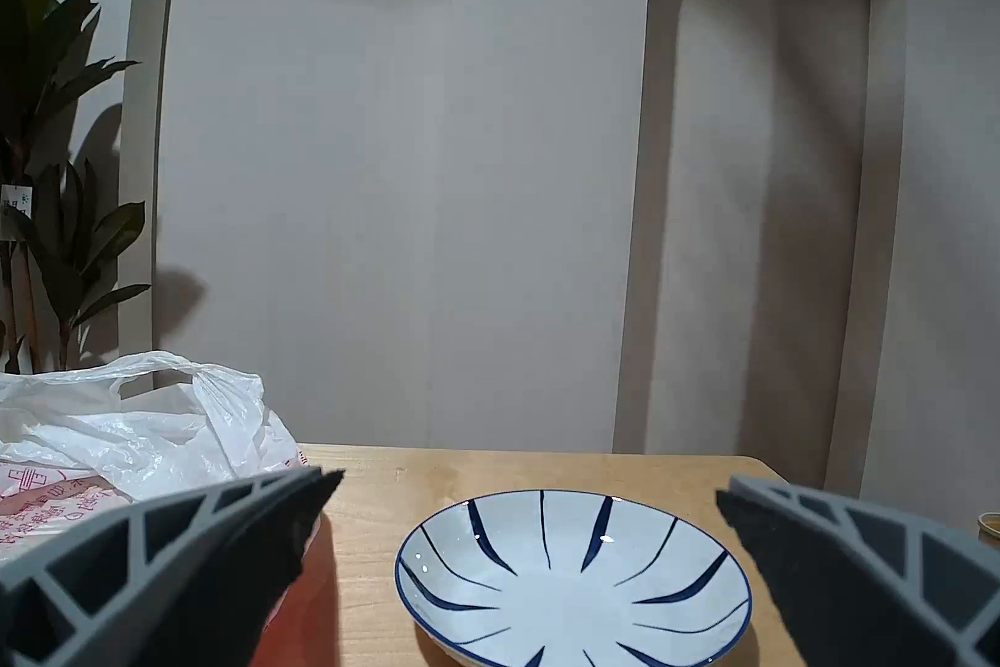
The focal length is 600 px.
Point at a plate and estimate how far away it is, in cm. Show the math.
Pixel: (557, 593)
Opposite edges: (396, 579), (750, 611)
Apparent size = √((750 - 396)² + (611 - 579)²) = 355 px
Actual size ≈ 19.7 cm
Distance from the camera = focal length × actual size / apparent size = 600 × 19.7 / 355 = 33.3 cm
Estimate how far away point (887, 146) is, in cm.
175.3
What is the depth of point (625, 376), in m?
1.856
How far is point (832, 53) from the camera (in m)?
1.814
